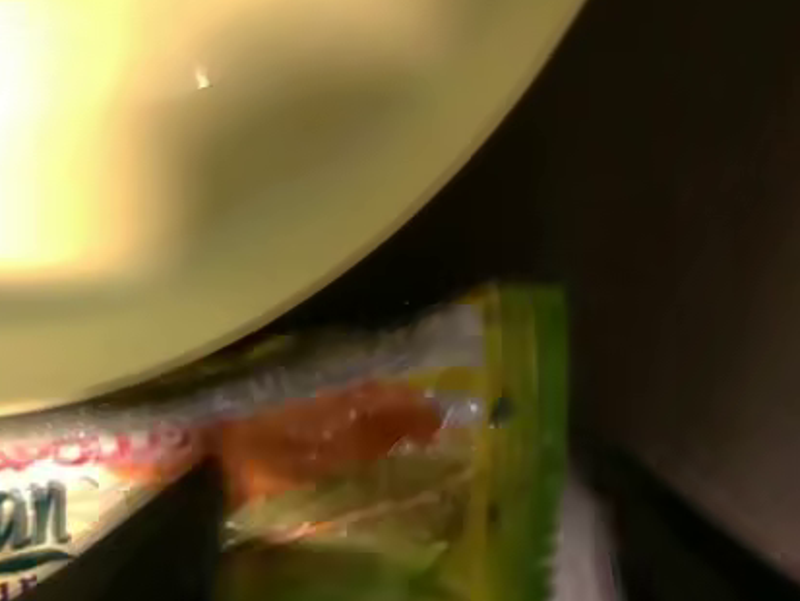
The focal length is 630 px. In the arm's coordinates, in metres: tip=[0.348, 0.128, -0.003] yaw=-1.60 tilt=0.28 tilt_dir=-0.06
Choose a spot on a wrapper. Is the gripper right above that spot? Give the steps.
Wrapper: pixel (380, 435)
Going straight down, the gripper lands at: (401, 509)
Offset right in the image ~ -0.003 m
Offset up in the image ~ 0.018 m
Image right, in the arm's axes = (cos(yaw), sin(yaw)) = (cos(-1.60), sin(-1.60)) = (-0.029, -1.000)
Image up, in the arm's axes = (-sin(yaw), cos(yaw)) = (1.000, -0.029)
Move = offset right * image right + offset up * image up = -0.003 * (-0.029, -1.000) + 0.018 * (1.000, -0.029) = (0.018, 0.002) m
Target = tip + move = (0.348, 0.128) + (0.018, 0.002) = (0.366, 0.130) m
Distance to move = sqrt(0.018**2 + 0.002**2) = 0.018 m
Lined up (within 0.02 m)? 0.018 < 0.02, so yes
